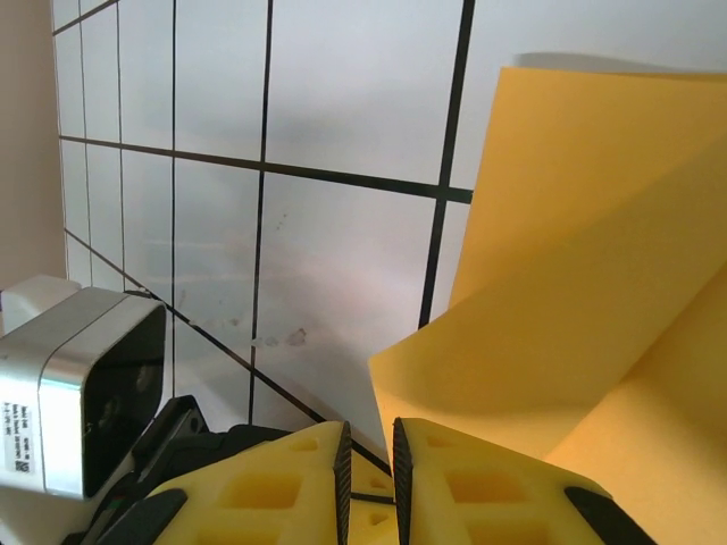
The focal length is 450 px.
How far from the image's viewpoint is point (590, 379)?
0.103 metres

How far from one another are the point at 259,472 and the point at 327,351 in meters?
0.110

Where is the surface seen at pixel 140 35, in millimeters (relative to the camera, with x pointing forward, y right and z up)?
(289, -145, 158)

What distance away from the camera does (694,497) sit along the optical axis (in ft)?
0.309

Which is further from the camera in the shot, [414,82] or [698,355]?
[414,82]

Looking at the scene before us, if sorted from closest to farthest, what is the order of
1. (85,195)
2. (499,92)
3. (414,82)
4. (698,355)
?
1. (698,355)
2. (499,92)
3. (414,82)
4. (85,195)

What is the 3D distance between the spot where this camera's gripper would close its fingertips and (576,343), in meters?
0.053

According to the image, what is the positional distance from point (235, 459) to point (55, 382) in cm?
5.3

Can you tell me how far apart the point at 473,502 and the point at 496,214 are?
0.072 m

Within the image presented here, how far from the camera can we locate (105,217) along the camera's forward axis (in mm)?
386

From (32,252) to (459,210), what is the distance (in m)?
0.561

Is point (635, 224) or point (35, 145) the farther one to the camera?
point (35, 145)

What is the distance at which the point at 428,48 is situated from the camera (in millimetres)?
132

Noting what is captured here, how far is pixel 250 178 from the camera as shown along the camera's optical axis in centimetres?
21.0

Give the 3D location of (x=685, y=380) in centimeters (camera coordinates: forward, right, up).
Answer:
(9.4, 6.8, -2.2)

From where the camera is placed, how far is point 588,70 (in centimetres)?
10.1

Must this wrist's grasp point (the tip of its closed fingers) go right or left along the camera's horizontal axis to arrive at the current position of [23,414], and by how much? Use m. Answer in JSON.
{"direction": "left", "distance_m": 0.078}

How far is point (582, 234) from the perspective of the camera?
103 millimetres

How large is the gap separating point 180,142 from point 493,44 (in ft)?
0.667

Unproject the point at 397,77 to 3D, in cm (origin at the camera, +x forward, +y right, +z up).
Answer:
(14.2, 1.1, 6.3)

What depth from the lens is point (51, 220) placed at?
0.515m

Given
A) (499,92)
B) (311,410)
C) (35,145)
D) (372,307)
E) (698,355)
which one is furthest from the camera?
(35,145)

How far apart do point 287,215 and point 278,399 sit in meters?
0.087

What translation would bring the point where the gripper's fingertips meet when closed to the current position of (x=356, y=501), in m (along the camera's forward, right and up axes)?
(0.048, -0.004, -0.036)

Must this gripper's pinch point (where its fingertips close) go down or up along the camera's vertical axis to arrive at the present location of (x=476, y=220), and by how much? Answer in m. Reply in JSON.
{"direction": "up", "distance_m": 0.050}

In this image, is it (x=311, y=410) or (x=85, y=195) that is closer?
(x=311, y=410)

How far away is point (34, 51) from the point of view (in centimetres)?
46.8
